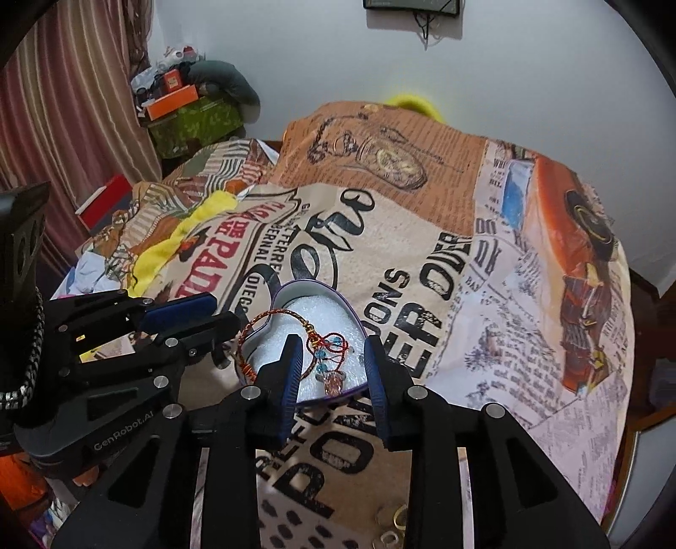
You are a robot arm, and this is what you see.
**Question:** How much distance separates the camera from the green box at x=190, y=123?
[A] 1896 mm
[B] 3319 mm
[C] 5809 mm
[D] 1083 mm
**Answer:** [D]

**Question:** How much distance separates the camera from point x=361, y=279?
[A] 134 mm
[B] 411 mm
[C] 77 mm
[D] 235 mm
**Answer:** [D]

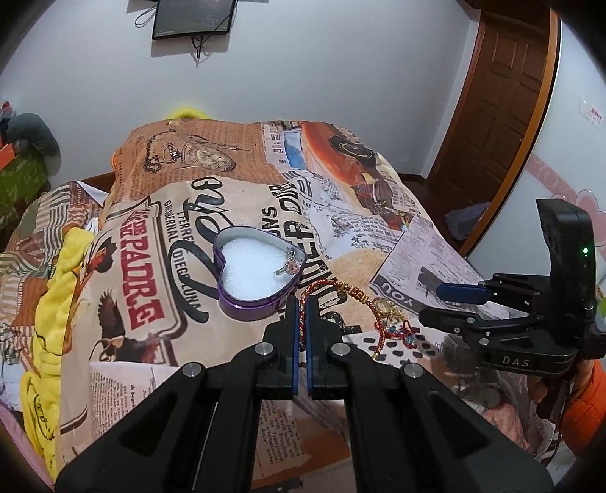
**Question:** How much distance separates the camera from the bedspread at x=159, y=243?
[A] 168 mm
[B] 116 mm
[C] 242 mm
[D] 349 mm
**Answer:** [C]

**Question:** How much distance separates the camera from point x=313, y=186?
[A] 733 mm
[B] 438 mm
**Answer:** [B]

